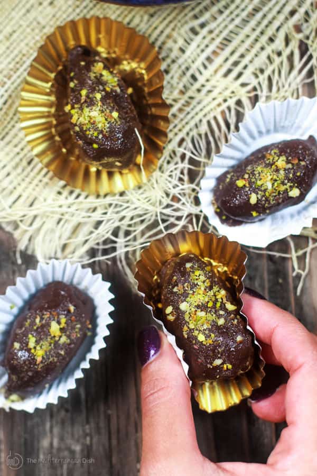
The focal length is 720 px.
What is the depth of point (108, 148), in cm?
24.9
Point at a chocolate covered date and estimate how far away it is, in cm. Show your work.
Pixel: (204, 320)
Edges: (176, 258), (231, 377)
Size in the image = √((231 - 176)² + (377 - 258)²) = 131 px
True size ≈ 4.3 cm
Depth = focal length · true size / size in the image = 720 · 4.3 / 131 = 23.6 cm
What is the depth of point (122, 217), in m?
0.273
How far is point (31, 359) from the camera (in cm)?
24.1
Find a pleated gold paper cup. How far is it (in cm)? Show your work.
Pixel: (226, 270)
Edges: (179, 232), (234, 403)
Size in the image = √((234 - 179)² + (403 - 232)²) = 180 px
True size ≈ 6.3 cm
Depth = focal length · true size / size in the image = 720 · 6.3 / 180 = 25.2 cm
